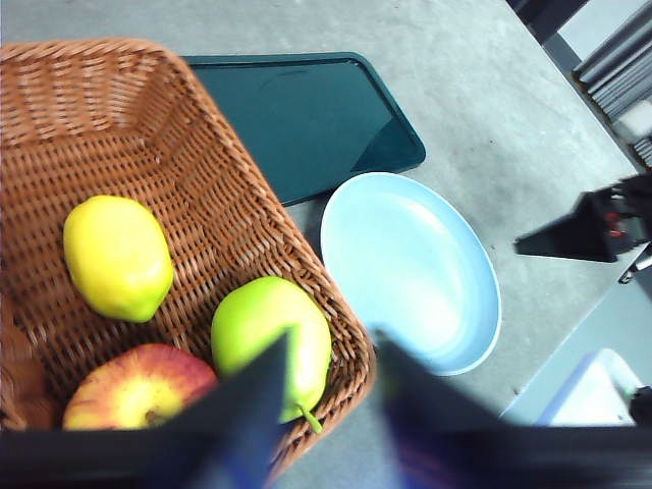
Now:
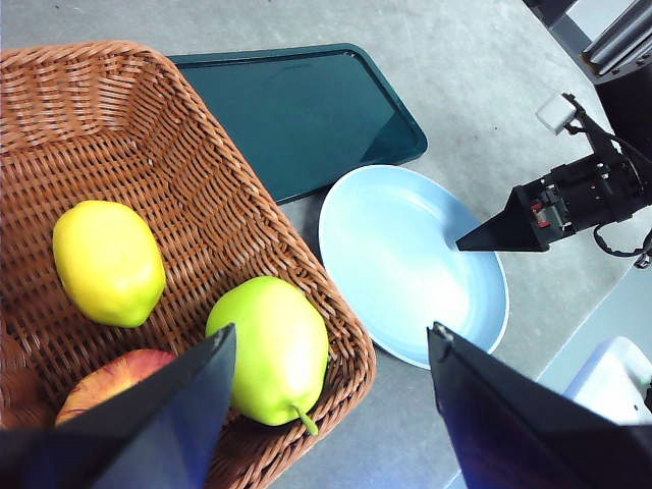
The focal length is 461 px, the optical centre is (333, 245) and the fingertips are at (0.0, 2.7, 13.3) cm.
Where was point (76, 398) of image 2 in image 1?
[88, 390]
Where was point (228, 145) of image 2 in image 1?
[237, 146]
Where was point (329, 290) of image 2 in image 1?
[332, 293]
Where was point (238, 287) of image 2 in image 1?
[244, 287]
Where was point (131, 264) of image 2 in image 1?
[143, 260]
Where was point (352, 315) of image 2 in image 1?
[354, 317]
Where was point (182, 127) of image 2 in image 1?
[192, 127]
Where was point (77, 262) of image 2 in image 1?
[89, 256]
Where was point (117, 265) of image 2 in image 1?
[128, 261]
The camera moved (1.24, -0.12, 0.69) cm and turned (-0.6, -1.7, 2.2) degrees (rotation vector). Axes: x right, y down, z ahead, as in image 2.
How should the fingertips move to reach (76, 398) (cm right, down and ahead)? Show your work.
Same point in image 1: (88, 390)
Lens distortion: small
Corrected for the turn = (88, 390) rotated by (0.6, 1.7, -2.2) degrees = (112, 391)
Parallax in x = 112 - 76 = 36 px
Pixels from centre = 112 - 333 = -221 px
Depth = (focal length * move right - pixels from centre * move ahead) / parallax = (461 * 1.24 - (-221) * 0.69) / 36 = (571.64 - (-152.49)) / 36 = 724.13 / 36 = 20.1 cm
Right of the camera = (x - centre x) * depth / focal length = (76 - 333) * 20.1 / 461 = -11.2 cm
Down from the camera = (y - centre y) * depth / focal length = (398 - 245) * 20.1 / 461 = 6.7 cm
From the fingertips = (right, down, depth) - fingertips = (-11.2, 6.7, 20.1) - (0.0, 2.7, 13.3) = (-11.2, 4.0, 6.8) cm
Between the fingers? no
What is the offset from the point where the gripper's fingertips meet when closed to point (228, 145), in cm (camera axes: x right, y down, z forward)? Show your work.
Same point in image 1: (237, 146)
Lens distortion: small
Corrected for the turn = (237, 146) rotated by (0.6, 1.7, -2.2) degrees = (247, 145)
Parallax in x = 247 - 228 = 19 px
Pixels from centre = 247 - 333 = -86 px
Depth = (focal length * move right - pixels from centre * move ahead) / parallax = (461 * 1.24 - (-86) * 0.69) / 19 = (571.64 - (-59.34)) / 19 = 630.98 / 19 = 33.2 cm
Right of the camera = (x - centre x) * depth / focal length = (228 - 333) * 33.2 / 461 = -7.6 cm
Down from the camera = (y - centre y) * depth / focal length = (145 - 245) * 33.2 / 461 = -7.2 cm
From the fingertips = (right, down, depth) - fingertips = (-7.6, -7.2, 33.2) - (0.0, 2.7, 13.3) = (-7.6, -9.9, 19.9) cm
Between the fingers? no
